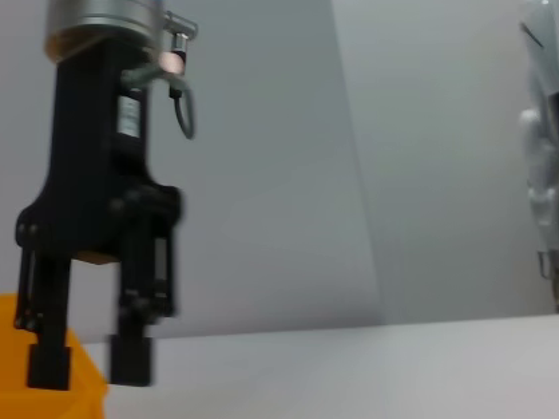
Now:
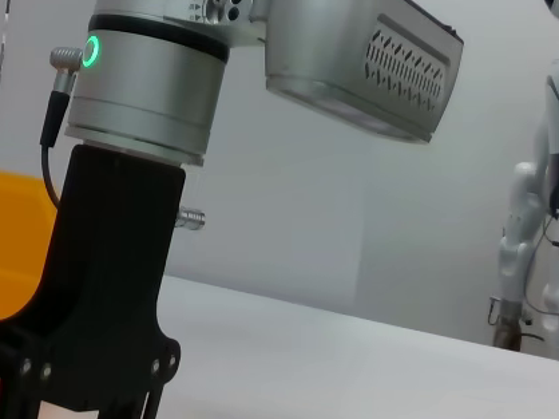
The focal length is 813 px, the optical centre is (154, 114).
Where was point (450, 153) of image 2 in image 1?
[452, 122]
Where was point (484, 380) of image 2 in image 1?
[524, 354]
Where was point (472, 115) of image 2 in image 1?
[463, 80]
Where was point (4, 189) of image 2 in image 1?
[2, 311]
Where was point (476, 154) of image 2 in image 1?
[478, 115]
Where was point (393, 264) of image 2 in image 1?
[433, 245]
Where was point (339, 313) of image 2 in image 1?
[372, 325]
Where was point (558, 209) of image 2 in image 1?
out of view
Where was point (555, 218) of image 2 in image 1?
out of view
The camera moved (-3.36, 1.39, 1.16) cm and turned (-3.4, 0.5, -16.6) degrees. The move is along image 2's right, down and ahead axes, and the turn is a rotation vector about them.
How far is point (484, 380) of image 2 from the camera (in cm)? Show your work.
In image 1: (524, 354)
Lens distortion: small
With the camera's turn undone = (524, 354) rotated by (3.4, -0.5, 16.6) degrees = (434, 394)
Parallax in x = 434 - 484 = -50 px
Pixels from centre = 434 - 154 = 280 px
Depth = (focal length * move right - pixels from centre * move ahead) / parallax = (813 * (-3.36) - 280 * 1.16) / (-50) = (-2731.68 - 324.8) / (-50) = -3056.48 / (-50) = 61.1 cm
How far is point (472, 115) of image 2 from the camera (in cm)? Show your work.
In image 1: (463, 80)
Lens distortion: small
With the camera's turn undone = (463, 80) rotated by (3.4, -0.5, 16.6) degrees = (459, 121)
Parallax in x = 459 - 472 = -13 px
Pixels from centre = 459 - 154 = 305 px
Depth = (focal length * move right - pixels from centre * move ahead) / parallax = (813 * (-3.36) - 305 * 1.16) / (-13) = (-2731.68 - 353.8) / (-13) = -3085.48 / (-13) = 237.3 cm
